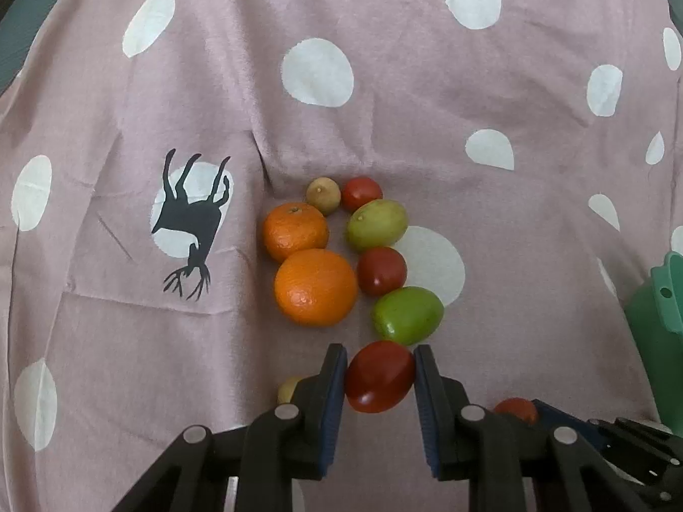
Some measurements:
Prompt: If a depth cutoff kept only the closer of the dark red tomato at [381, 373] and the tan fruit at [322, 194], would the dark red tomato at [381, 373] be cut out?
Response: no

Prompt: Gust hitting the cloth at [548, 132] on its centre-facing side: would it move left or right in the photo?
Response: right

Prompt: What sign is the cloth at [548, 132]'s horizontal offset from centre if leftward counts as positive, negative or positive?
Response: negative

